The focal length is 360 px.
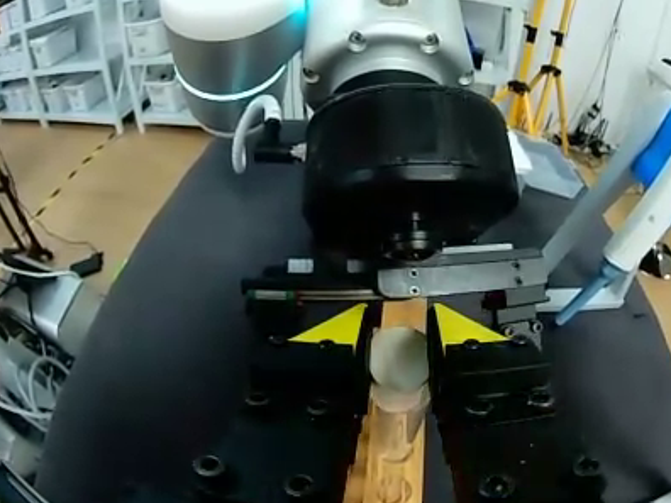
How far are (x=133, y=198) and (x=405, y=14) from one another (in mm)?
1941

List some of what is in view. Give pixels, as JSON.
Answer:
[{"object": "stopper", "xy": [400, 358]}, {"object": "tube", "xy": [397, 417]}]

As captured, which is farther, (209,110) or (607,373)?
(607,373)

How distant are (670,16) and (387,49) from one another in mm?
2877

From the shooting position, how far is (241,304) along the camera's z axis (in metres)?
0.390

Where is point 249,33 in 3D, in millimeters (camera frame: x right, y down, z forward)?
(-59, -129, 186)

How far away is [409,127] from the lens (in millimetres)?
82

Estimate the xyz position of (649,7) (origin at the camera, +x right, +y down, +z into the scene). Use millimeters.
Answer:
(2061, -1543, 1243)

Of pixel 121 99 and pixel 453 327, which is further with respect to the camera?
pixel 121 99

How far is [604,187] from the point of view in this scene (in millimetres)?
234

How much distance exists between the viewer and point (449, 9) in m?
0.148

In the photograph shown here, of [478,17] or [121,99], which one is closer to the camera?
[478,17]

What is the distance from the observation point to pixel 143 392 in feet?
1.017

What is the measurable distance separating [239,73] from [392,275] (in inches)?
6.96

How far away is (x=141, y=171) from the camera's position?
1.863 m

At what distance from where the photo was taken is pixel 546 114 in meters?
1.984

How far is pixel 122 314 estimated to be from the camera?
1.220 feet

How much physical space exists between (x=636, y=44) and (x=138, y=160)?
3426 millimetres
